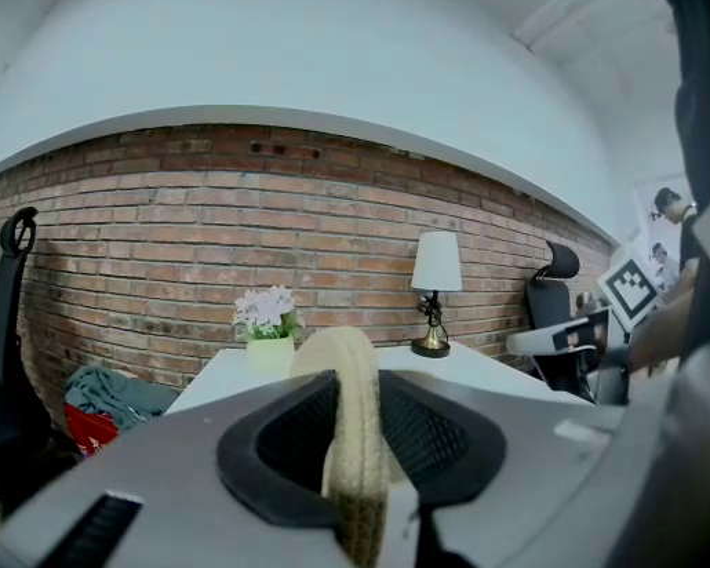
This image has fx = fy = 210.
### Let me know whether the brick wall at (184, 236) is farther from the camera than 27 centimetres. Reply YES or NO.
YES

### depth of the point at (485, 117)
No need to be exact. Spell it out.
fifty-nine centimetres

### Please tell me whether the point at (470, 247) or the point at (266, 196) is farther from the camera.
the point at (470, 247)

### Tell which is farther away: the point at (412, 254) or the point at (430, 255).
the point at (412, 254)

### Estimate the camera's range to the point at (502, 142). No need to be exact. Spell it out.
sixty-three centimetres

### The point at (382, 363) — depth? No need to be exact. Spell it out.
fifty-eight centimetres

